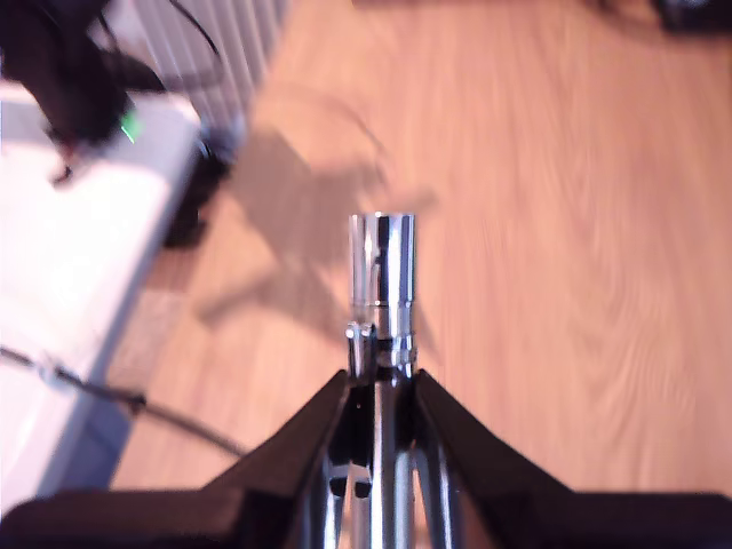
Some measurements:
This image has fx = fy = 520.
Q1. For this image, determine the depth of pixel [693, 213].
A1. Approximately 40.4 cm.

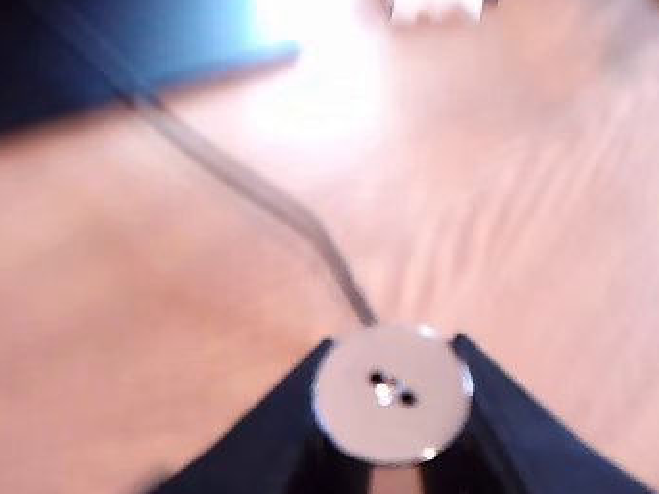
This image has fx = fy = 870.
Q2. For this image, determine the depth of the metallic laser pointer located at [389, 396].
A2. Approximately 9.2 cm.

